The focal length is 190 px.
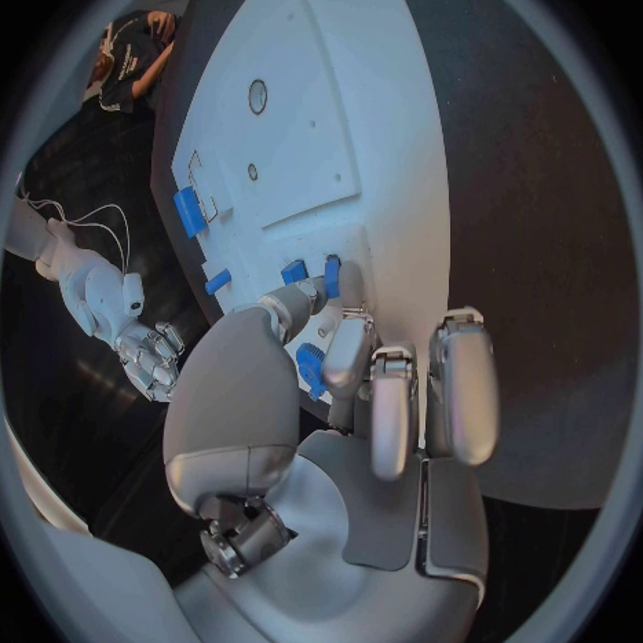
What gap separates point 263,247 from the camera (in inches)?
7.30

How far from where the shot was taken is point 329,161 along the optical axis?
9.9 cm

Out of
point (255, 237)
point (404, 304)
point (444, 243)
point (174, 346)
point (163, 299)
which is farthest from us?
point (163, 299)

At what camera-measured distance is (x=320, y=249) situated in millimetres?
136

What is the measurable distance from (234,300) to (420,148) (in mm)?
286

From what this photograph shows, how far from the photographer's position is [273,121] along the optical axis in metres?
0.102

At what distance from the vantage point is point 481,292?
8.9cm

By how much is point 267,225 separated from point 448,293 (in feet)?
0.502

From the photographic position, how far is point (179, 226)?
34.4 cm

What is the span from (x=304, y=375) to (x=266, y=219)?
153 millimetres

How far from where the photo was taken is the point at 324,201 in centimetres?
11.5

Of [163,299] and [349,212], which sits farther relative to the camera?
[163,299]

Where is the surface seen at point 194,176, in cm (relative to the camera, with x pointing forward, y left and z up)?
(17.1, 15.6, 14.4)

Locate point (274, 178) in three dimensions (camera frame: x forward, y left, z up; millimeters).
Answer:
(127, 37, 91)

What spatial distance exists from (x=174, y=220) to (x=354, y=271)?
49.3 cm

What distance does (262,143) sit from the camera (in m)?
0.116

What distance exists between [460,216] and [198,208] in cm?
30.9

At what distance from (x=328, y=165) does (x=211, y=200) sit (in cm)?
14.8

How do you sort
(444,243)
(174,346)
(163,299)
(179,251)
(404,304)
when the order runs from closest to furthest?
(444,243), (404,304), (174,346), (179,251), (163,299)

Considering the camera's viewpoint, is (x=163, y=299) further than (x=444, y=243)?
Yes

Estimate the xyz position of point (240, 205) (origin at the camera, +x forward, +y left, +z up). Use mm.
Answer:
(176, 88, 101)

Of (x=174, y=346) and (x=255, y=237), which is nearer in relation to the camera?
(x=255, y=237)

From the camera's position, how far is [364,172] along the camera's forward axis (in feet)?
0.318
